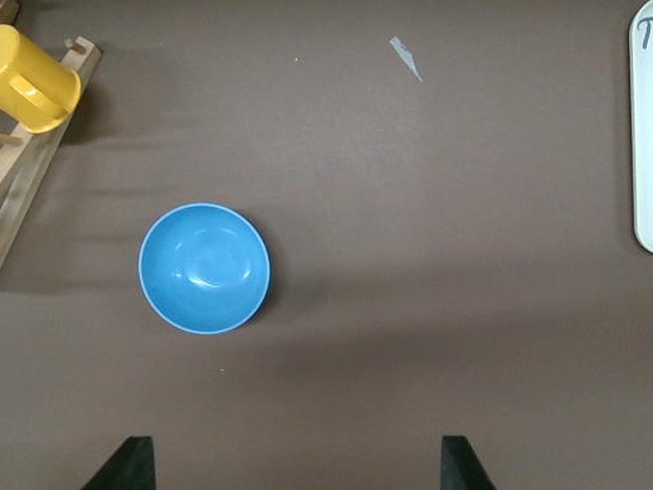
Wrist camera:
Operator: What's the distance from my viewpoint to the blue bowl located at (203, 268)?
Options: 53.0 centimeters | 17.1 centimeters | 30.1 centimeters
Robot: 53.0 centimeters
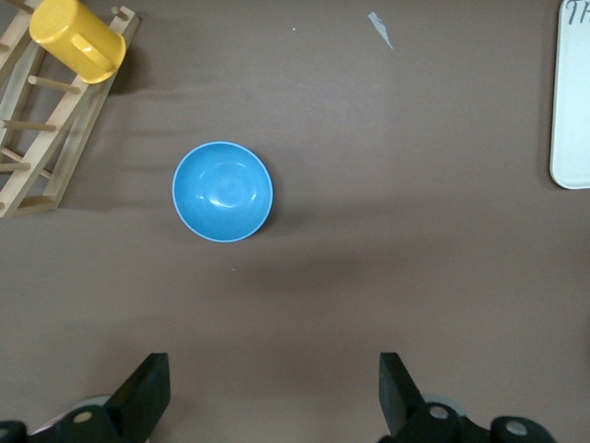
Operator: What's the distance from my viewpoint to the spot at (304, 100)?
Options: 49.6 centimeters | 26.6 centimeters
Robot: 49.6 centimeters
